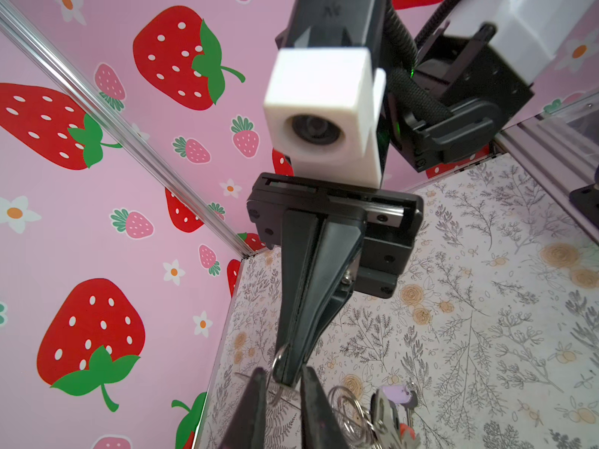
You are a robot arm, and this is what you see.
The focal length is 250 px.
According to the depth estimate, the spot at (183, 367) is 22 inches from the camera.
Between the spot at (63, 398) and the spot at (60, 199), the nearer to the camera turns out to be the spot at (63, 398).
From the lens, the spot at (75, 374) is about 15 inches away.
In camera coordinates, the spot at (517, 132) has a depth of 22 inches.
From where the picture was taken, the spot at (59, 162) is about 19 inches away.
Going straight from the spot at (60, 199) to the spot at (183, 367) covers 16 inches.
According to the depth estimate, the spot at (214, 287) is 28 inches from the camera.
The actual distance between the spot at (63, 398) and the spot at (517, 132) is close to 38 inches.
